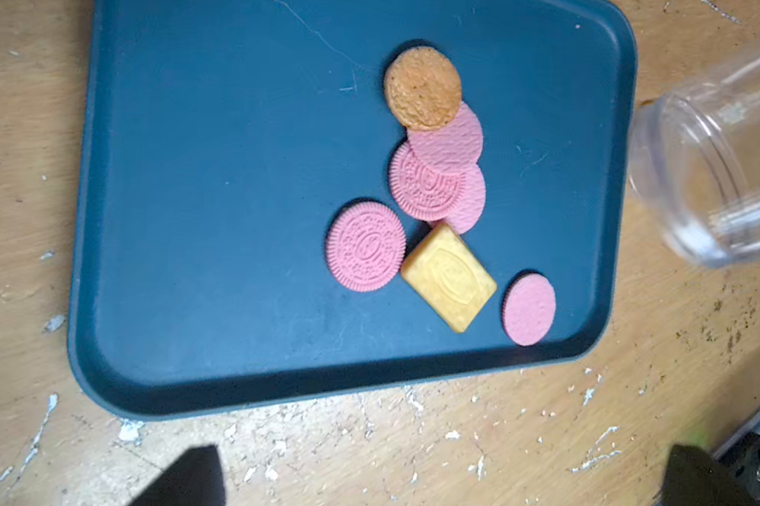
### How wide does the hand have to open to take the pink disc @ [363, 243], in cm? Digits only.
4.2

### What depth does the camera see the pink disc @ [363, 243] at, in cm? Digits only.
25.9

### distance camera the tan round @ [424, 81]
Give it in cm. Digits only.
26.8

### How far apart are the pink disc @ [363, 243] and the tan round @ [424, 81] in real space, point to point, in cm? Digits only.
8.5

